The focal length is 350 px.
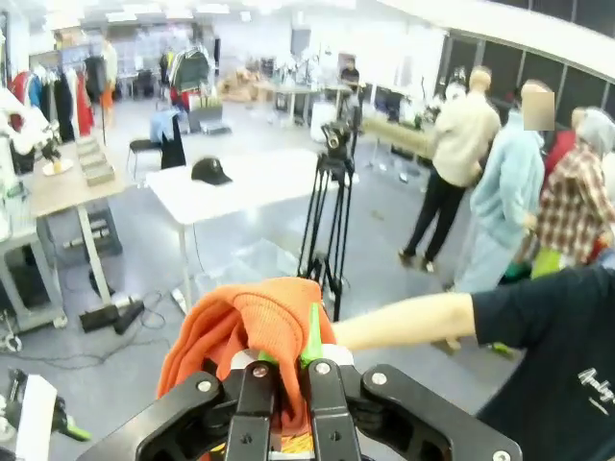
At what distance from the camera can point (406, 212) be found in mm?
3778

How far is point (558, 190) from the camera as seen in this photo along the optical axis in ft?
5.193

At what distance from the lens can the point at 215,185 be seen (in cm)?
180.1

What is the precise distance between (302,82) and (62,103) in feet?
11.687

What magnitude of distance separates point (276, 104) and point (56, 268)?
473.4cm

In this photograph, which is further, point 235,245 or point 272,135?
point 272,135

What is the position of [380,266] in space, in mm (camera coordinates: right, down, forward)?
(602, 232, 2888)

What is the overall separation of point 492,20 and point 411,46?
1.351 m

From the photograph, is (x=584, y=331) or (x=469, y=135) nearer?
(x=584, y=331)

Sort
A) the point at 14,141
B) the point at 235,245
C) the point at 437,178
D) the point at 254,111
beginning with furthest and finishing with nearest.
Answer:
1. the point at 254,111
2. the point at 235,245
3. the point at 437,178
4. the point at 14,141

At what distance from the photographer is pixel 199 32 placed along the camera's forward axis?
519.8 cm

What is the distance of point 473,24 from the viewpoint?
3.341 m

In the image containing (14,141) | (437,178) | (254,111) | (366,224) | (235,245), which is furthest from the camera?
(254,111)

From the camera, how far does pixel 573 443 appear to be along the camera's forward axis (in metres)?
0.419

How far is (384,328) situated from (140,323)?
1923 millimetres

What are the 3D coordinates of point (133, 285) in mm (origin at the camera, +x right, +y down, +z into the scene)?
(-1271, 341, 2309)

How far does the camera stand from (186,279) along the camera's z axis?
199.0 centimetres

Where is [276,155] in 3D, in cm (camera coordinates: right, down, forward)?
(-21.5, -56.2, 229.8)

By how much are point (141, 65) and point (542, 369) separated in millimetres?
6609

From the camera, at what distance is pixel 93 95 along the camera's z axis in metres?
2.989

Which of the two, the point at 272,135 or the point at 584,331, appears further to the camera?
the point at 272,135

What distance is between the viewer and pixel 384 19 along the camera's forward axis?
4.215 metres

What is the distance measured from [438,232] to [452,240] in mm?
729
